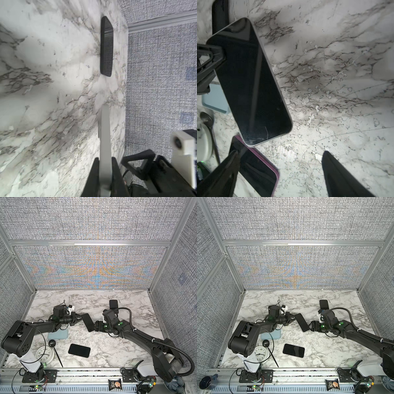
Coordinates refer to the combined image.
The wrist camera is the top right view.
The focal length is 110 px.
- fingertip distance (the phone at pixel 252,81): 3.5 inches
